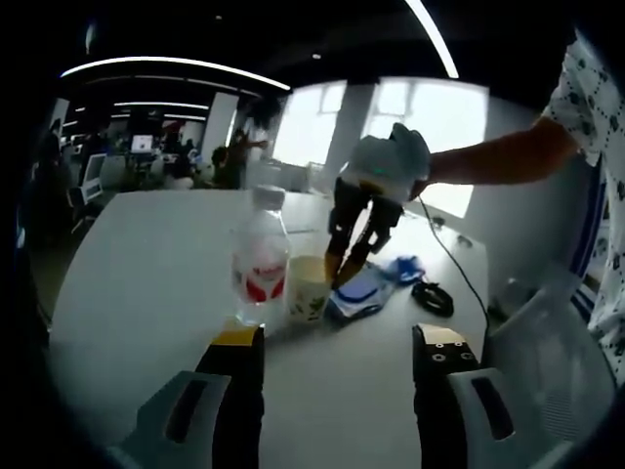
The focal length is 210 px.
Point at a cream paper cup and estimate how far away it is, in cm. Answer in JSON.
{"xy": [309, 286], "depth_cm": 23.9}
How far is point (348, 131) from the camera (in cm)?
296.5
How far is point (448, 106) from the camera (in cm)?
195.0
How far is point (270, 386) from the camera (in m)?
0.167
